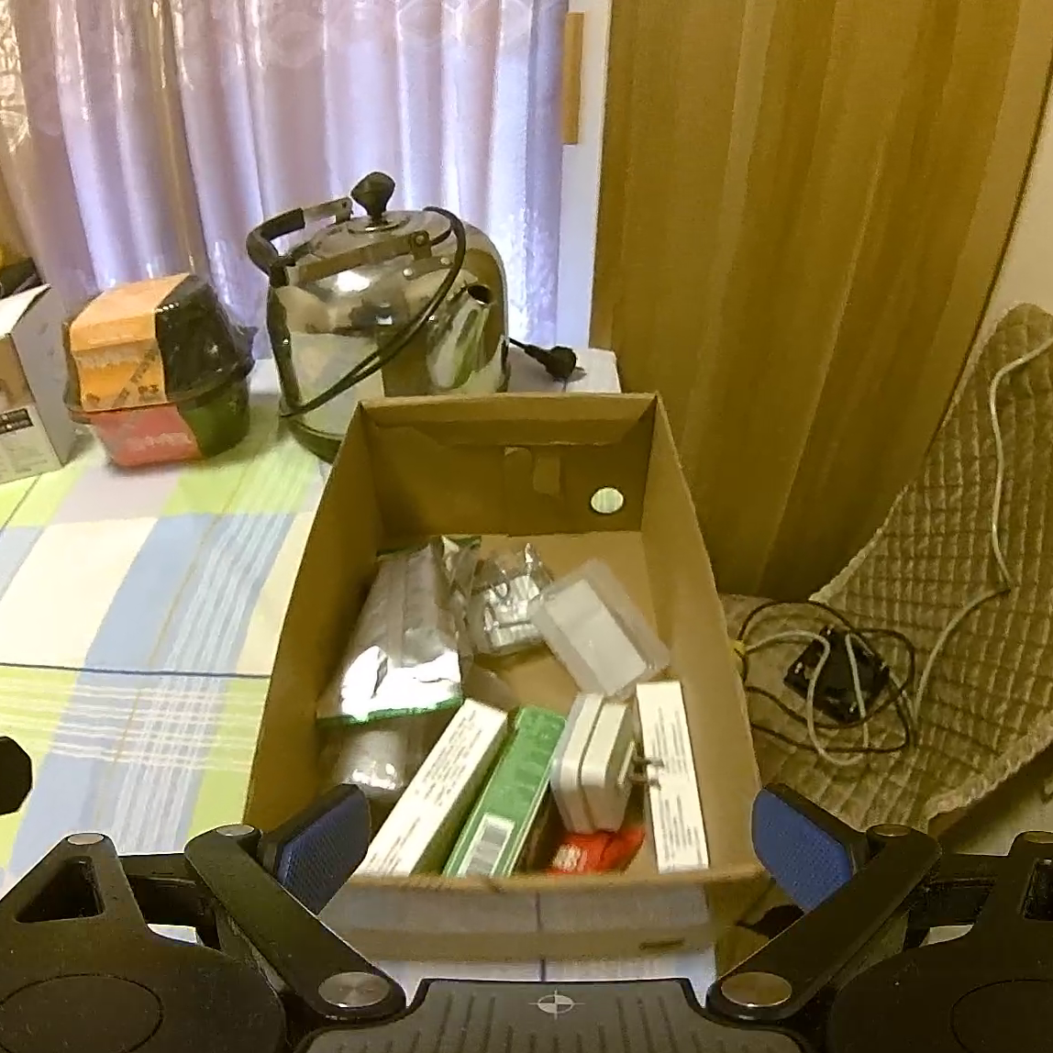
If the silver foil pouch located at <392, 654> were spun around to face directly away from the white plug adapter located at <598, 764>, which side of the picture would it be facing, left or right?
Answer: left
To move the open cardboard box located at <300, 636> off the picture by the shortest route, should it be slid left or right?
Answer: left
